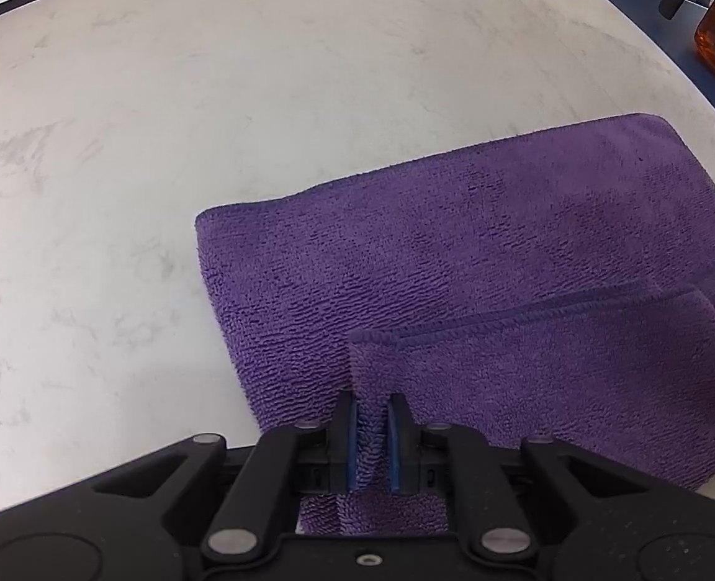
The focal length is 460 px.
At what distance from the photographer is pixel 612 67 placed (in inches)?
12.58

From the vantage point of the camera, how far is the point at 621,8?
0.401 meters

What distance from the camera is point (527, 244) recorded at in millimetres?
210

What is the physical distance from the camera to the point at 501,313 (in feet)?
0.616

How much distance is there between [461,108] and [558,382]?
0.175 metres

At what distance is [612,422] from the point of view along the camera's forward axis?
0.531 feet

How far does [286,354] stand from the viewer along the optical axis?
0.569ft

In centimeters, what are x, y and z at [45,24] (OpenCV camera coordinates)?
(-29.3, -24.9, 30.4)

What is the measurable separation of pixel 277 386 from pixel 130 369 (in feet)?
0.209

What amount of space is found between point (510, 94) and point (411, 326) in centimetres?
18.8

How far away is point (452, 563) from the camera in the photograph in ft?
0.180

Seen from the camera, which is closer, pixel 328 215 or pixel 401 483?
pixel 401 483

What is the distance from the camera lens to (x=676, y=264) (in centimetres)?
21.6

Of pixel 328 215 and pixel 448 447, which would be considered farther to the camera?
pixel 328 215

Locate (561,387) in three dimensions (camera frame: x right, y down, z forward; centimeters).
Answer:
(8.1, 3.9, 16.9)

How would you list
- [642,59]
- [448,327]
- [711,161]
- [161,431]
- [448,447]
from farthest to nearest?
[642,59]
[711,161]
[448,327]
[161,431]
[448,447]

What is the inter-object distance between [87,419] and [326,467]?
11.9 centimetres

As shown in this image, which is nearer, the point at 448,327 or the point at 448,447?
the point at 448,447

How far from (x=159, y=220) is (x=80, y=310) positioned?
0.188ft

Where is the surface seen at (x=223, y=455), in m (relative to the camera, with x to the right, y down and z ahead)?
(-0.028, 0.034, 0.089)

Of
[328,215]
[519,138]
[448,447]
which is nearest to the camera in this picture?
[448,447]

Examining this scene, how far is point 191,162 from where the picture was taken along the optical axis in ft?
0.739

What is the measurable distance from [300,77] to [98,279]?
0.169 meters
